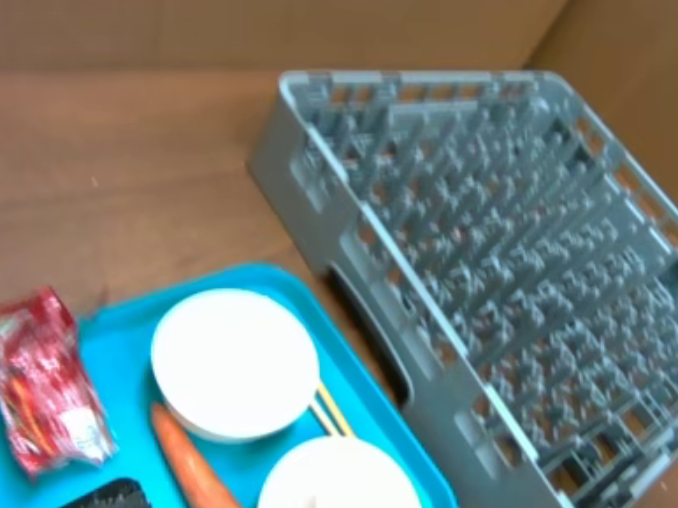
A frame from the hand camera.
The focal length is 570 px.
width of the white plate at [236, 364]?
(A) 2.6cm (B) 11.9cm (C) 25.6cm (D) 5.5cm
(B) 11.9cm
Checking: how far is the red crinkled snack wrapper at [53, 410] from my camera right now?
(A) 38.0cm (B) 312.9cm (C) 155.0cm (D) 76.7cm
(A) 38.0cm
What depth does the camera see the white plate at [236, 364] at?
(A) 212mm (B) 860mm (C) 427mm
(C) 427mm
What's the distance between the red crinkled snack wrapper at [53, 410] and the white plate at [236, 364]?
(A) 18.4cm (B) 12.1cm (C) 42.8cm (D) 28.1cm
(B) 12.1cm
